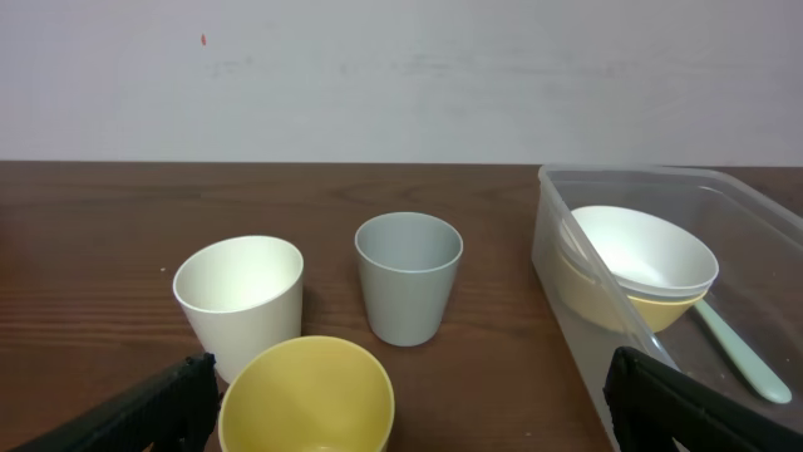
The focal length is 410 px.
Suppose the yellow cup near (308, 401) is slid to the right in the camera's view while the gripper stays still. Relative to the gripper, is the yellow cup near (308, 401) moving toward it or away from it?
Answer: toward it
To move the container near (748, 230) toward the frame edge it is already nearest, should the wrist yaw left or right?
Answer: left
Sorting the white cup near (239, 280) and the yellow cup near (308, 401) by pixel row counted from the top, largest first, which ends up first in the list: the yellow cup near (308, 401) or the white cup near (239, 280)?
Answer: the yellow cup
